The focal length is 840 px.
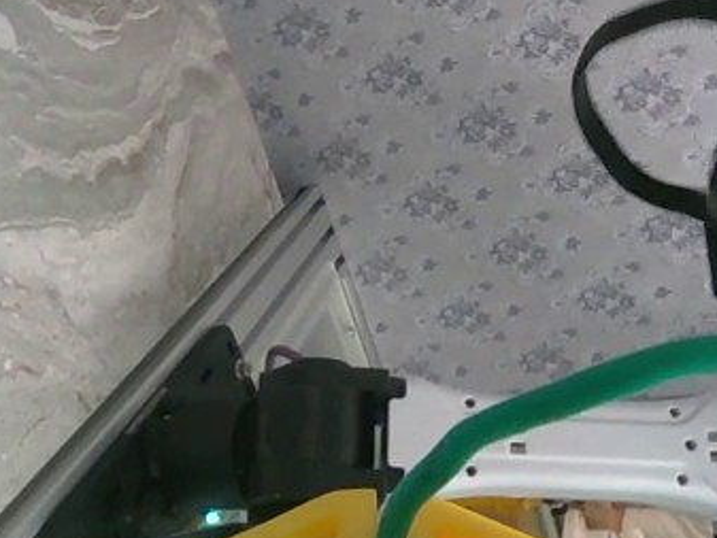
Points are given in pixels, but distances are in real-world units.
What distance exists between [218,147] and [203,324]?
0.13 meters

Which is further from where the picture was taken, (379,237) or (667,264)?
(379,237)

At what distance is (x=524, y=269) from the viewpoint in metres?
0.74

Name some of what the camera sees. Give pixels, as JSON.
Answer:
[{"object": "green cable", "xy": [618, 383]}]

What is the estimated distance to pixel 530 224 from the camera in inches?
28.18

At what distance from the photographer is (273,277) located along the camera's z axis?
2.158 feet

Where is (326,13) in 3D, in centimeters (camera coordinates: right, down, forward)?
(-2.6, -21.0, 67.8)

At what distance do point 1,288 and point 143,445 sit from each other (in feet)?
0.41

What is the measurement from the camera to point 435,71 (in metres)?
0.68

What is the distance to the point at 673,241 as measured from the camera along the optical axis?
0.69 metres

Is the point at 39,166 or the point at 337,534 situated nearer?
the point at 337,534

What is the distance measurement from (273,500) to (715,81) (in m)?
0.44

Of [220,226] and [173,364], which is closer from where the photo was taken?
[173,364]

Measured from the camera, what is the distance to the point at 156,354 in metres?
0.51

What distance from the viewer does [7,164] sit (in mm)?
421

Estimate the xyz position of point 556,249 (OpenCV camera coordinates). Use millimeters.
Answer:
(171, -17, 720)

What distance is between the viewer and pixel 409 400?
43.6cm

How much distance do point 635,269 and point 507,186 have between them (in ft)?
0.43
